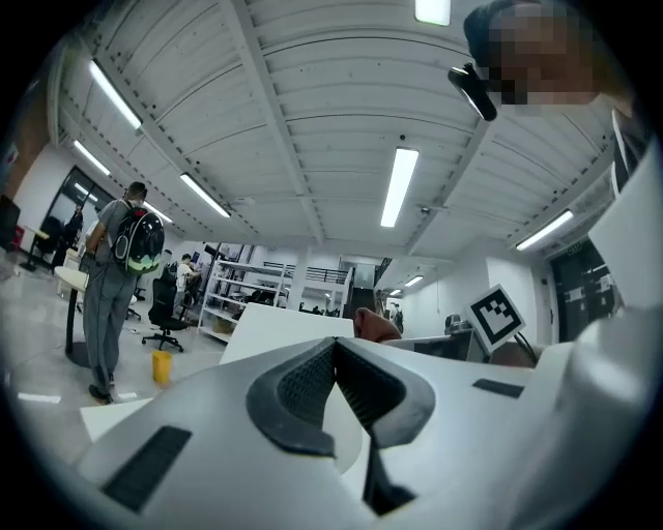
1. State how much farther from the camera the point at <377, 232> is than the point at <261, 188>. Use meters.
0.7
